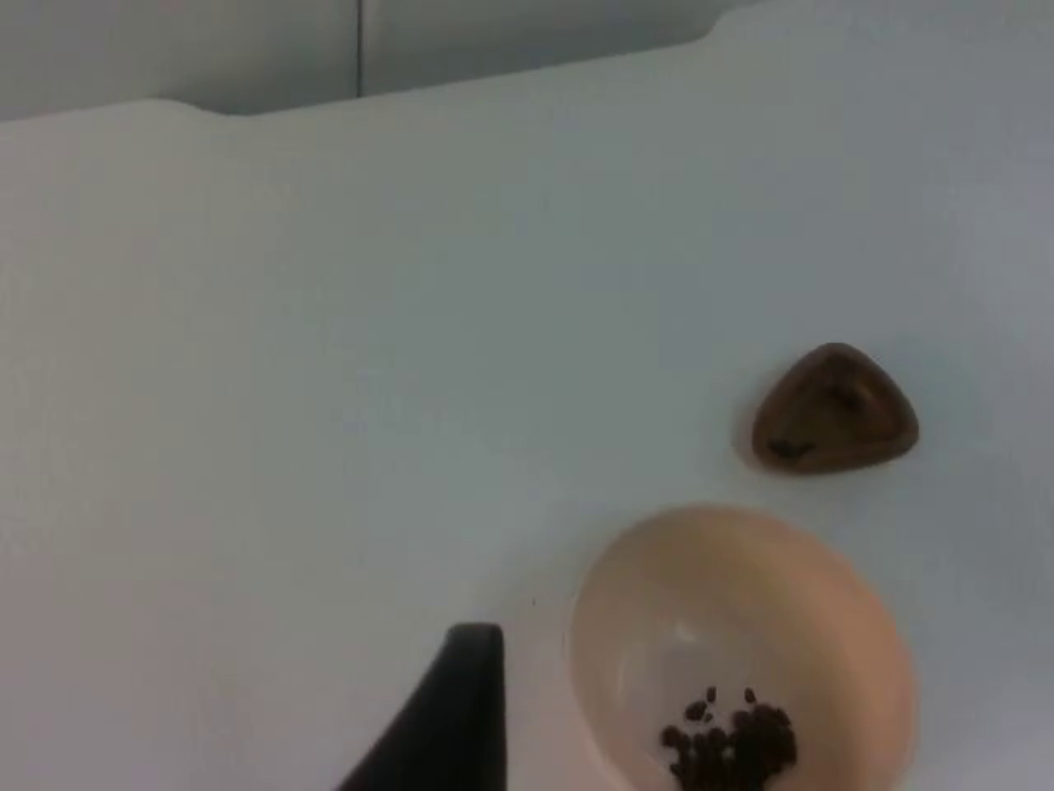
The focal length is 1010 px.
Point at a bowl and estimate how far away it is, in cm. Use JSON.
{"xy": [722, 597], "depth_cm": 47.3}
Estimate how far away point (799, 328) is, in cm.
60.4
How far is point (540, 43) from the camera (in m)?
0.73
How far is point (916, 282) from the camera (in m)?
0.64
